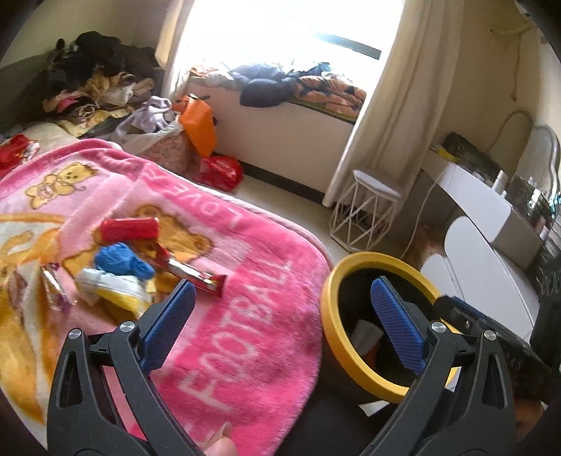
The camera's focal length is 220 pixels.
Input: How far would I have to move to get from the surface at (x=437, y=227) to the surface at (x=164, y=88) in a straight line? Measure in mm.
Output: About 2237 mm
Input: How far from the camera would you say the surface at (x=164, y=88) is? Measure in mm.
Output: About 1282 mm
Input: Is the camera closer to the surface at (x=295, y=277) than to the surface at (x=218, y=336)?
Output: No
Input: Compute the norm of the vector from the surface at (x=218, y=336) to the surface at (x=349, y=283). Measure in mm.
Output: About 225 mm
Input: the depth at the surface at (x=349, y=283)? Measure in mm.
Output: About 334 mm
